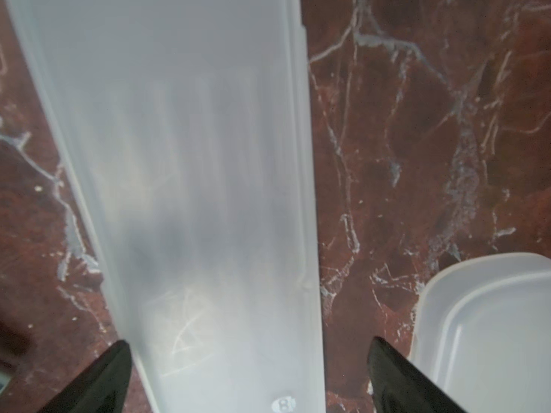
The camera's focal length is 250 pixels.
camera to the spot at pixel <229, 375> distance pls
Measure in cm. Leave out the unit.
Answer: 12.5
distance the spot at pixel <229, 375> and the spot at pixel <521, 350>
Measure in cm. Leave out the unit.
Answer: 13.8
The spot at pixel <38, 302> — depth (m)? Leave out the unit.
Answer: 0.095
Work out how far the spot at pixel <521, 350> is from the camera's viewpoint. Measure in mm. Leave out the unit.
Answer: 130
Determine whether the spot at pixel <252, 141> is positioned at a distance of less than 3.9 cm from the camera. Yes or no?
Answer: No
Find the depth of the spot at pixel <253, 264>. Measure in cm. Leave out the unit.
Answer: 10.9
